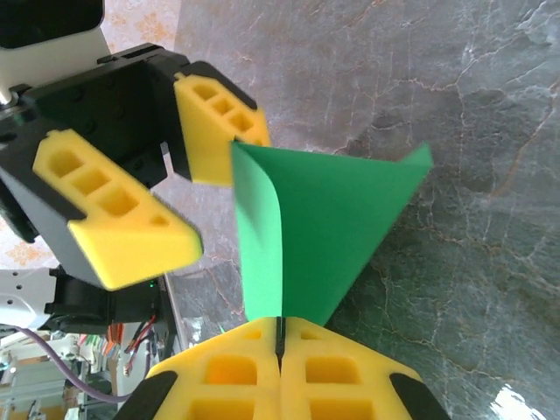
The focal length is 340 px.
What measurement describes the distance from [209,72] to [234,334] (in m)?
0.13

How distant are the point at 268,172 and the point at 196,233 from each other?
3.3 cm

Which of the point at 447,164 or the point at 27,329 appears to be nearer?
the point at 447,164

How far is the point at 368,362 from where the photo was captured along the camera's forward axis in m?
0.07

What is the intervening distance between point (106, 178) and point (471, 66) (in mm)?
132

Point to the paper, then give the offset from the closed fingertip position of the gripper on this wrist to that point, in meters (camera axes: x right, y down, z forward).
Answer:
[340,219], offset (0.018, -0.031, 0.014)

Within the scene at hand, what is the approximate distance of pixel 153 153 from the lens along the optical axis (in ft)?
0.60

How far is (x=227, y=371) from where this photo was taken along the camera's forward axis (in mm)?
72

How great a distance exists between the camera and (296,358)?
0.07 m

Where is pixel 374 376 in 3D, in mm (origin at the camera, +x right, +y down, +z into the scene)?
(17, 31, 63)

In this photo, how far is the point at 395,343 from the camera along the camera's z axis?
13.6 cm

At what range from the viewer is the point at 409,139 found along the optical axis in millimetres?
137

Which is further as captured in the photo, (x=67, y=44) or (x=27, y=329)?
(x=27, y=329)

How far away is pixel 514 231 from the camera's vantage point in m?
0.10

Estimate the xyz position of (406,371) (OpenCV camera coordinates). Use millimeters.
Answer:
(23, 31, 64)

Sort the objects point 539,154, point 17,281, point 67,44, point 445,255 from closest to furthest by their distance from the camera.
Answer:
1. point 539,154
2. point 445,255
3. point 67,44
4. point 17,281

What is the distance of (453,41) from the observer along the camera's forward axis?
12.3cm
